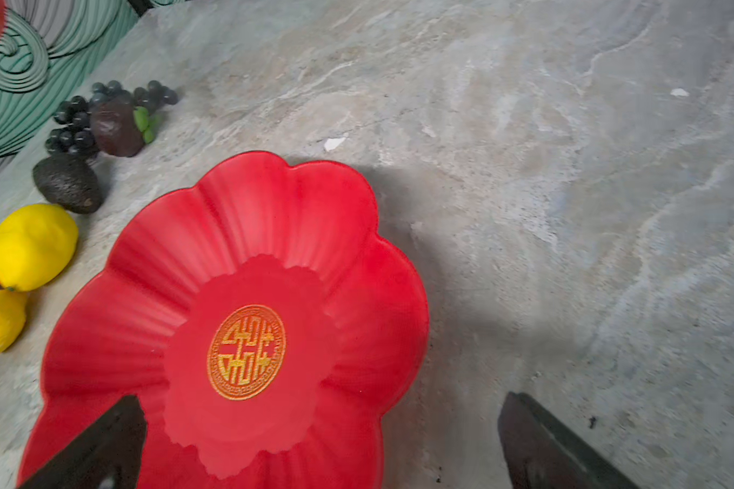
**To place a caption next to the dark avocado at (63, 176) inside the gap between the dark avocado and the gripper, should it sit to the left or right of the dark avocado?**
right

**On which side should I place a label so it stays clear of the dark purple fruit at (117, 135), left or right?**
right

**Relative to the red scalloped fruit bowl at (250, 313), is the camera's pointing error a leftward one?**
no

